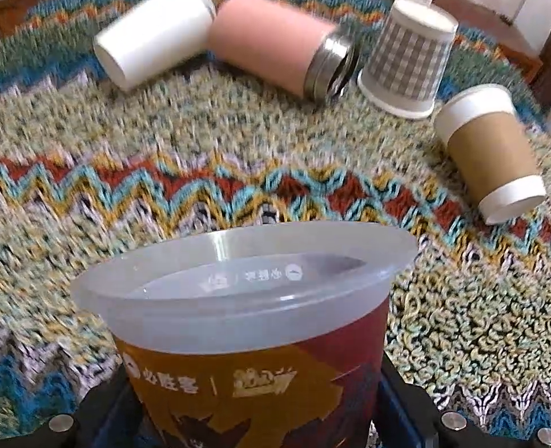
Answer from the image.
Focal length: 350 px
Q1. camera to the spot at pixel (479,110) distance pls
(Unit: centimetres) Tell me briefly.
A1. The depth is 20.1 centimetres.

Q2. Guess how far the spot at pixel (444,408) is from the lens. (Unit: centimetres) Tell me briefly.
A2. Roughly 16.8 centimetres from the viewpoint.

Q3. What depth does the camera see the spot at pixel (78,93) at? (Unit: centimetres) Tell me briefly.
A3. About 25.0 centimetres from the camera.

Q4. Is the spot at pixel (48,15) nearer to the point the photo was taken from than the spot at pixel (315,364)? Write 1 for yes and 0 for no.
A4. 0

Q5. If you measured straight from the spot at pixel (491,60) to the spot at pixel (444,408) with a ruler, what would you get? (Unit: centimetres) Tell me briefly.
A5. Roughly 41.5 centimetres.

